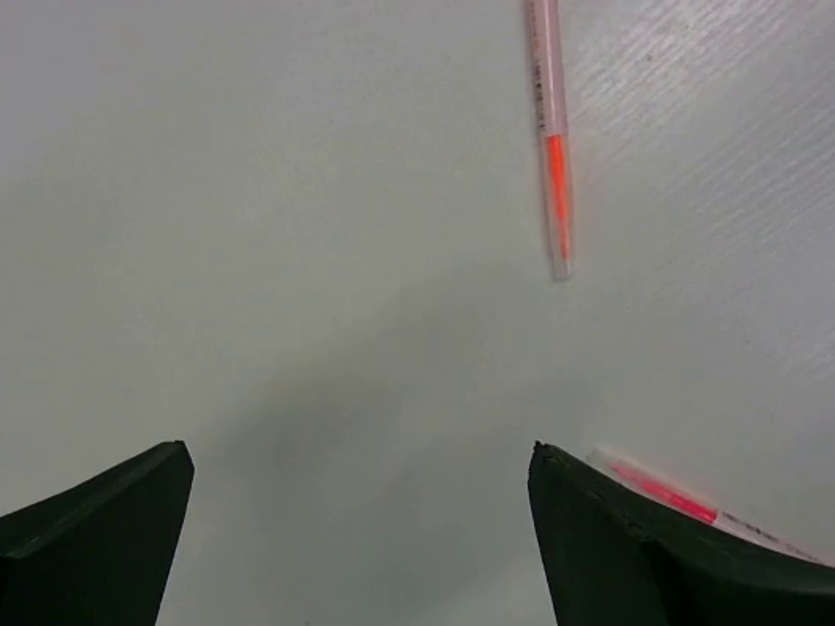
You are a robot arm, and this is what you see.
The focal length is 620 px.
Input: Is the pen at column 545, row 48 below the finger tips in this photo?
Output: No.
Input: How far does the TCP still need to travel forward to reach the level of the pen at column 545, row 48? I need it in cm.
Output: Around 15 centimeters forward.
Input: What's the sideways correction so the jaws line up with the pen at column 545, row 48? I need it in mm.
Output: Just about 67 millimeters to the right.
